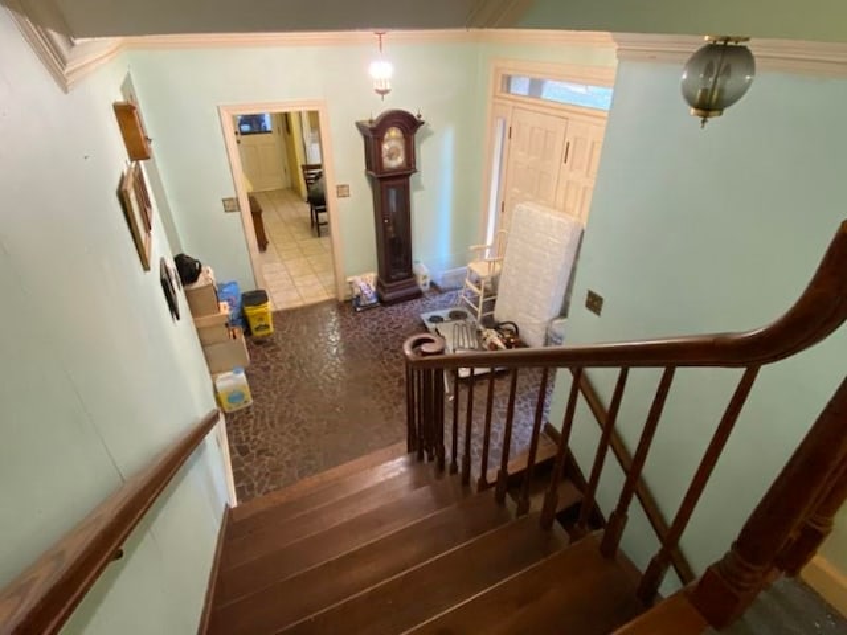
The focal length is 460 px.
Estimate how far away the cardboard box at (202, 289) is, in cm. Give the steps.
Opposite edges: (203, 267), (210, 315)
Real span ≈ 36.0 cm
Apparent span = √((210 - 203)² + (315 - 267)²) = 49 px
Distance from the camera = focal length · real span / apparent span = 460 · 36.0 / 49 = 338.0 cm
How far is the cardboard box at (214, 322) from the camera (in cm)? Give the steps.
Opposite edges: (219, 303), (229, 336)
Real span ≈ 26.4 cm
Apparent span = √((229 - 219)² + (336 - 303)²) = 34 px
Distance from the camera = focal length · real span / apparent span = 460 · 26.4 / 34 = 357.2 cm
